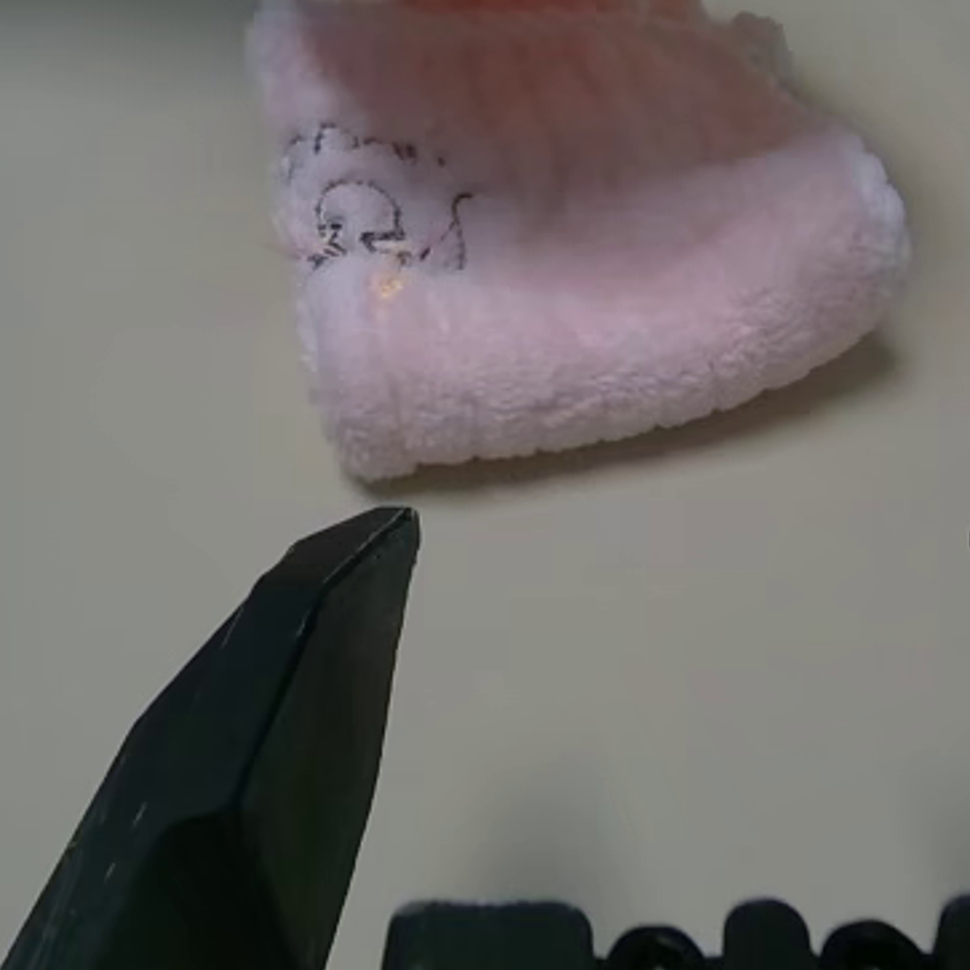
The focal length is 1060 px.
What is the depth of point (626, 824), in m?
0.179
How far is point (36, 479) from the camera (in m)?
0.208
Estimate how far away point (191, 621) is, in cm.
19.3
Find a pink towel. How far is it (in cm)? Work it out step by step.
Position in the image: (570, 223)
Endpoints: (285, 152), (783, 86)
Apparent span = √((783 - 285)² + (152 - 86)²) = 502 px
Real span ≈ 12.1 cm
Distance = focal length · real span / apparent span = 1060 · 12.1 / 502 = 25.5 cm
